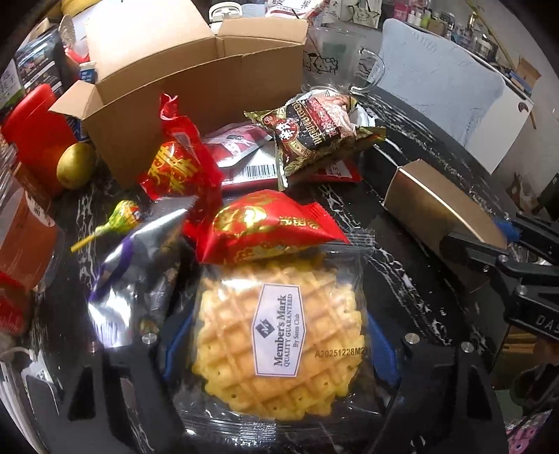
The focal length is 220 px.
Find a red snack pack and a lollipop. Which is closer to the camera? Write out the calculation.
Red snack pack: pixel (262, 224), depth ≈ 8.9 cm
Lollipop: pixel (125, 218), depth ≈ 13.6 cm
Compare the depths: 8.9 < 13.6
Answer: red snack pack
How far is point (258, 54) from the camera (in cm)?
15.2
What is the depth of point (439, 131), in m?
0.258
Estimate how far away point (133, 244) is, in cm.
10.0
